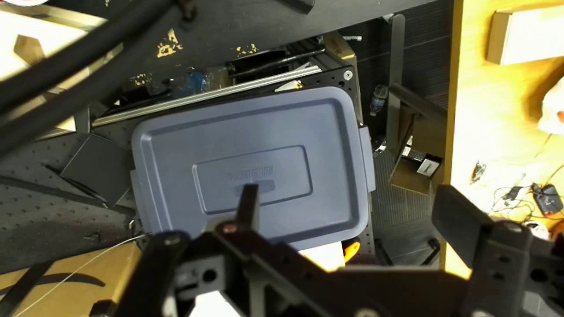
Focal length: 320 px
### Along the viewing direction, how far away is the blue lid seen at (251, 127)?
I'd say 51.3 cm.

### Along the viewing direction, how far away is the spot at pixel (476, 151)?
I'd say 73.0 cm.

### Along the viewing direction, how far away is the spot at pixel (235, 171)?
I'd say 53.8 cm.

### Along the viewing direction, how far away is the spot at pixel (232, 86)?
I'd say 56.8 cm.

### Along the viewing direction, how far away is the spot at pixel (380, 81)?
I'd say 142.7 cm.

